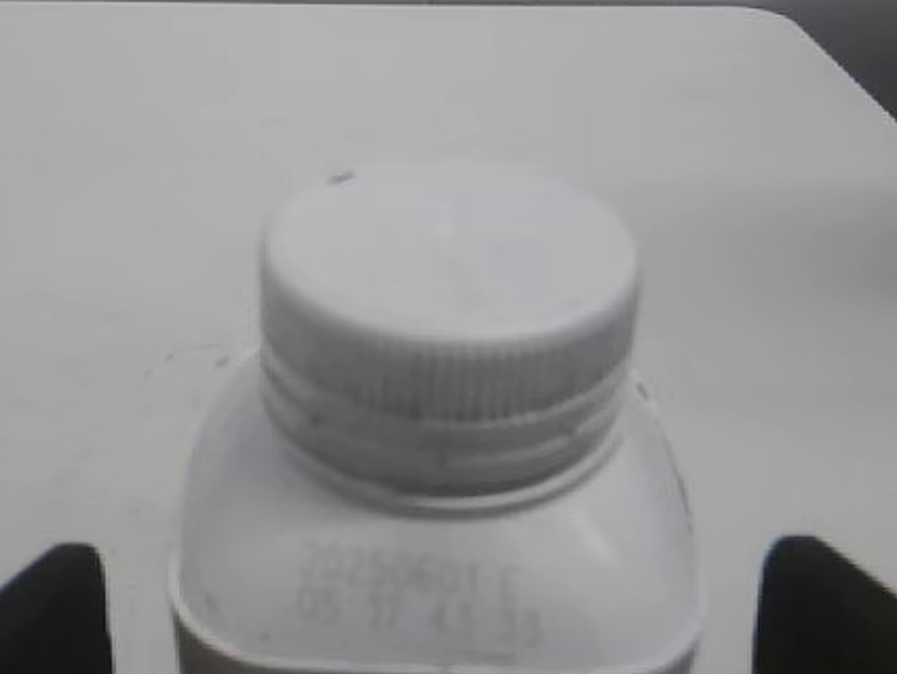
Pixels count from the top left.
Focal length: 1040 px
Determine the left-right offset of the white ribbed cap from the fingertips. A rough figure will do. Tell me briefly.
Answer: Roughly 1 mm right.
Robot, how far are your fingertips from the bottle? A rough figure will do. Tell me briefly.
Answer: roughly 22 mm
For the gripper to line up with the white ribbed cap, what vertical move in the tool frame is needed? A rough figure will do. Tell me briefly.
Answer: Offset is 42 mm up.
